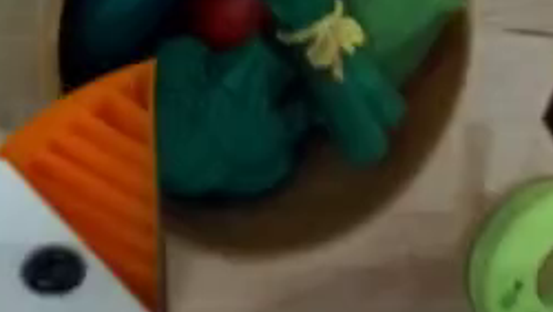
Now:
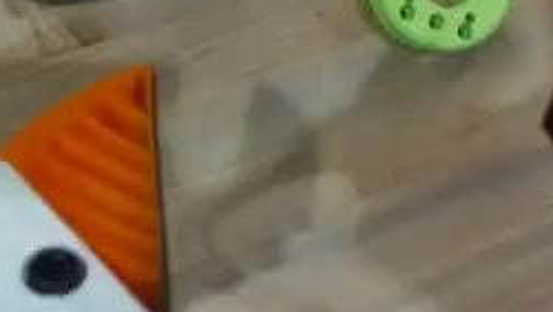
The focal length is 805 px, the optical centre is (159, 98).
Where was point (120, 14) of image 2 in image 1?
hidden
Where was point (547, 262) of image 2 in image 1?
out of view
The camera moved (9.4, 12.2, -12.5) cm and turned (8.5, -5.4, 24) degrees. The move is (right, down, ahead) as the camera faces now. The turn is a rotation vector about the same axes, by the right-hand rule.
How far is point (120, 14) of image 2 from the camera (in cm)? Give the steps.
In image 1: hidden, so can't triangulate
Depth ≈ 46.2 cm
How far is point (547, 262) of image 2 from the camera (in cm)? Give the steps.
In image 1: out of view, so can't triangulate
Depth ≈ 49.6 cm
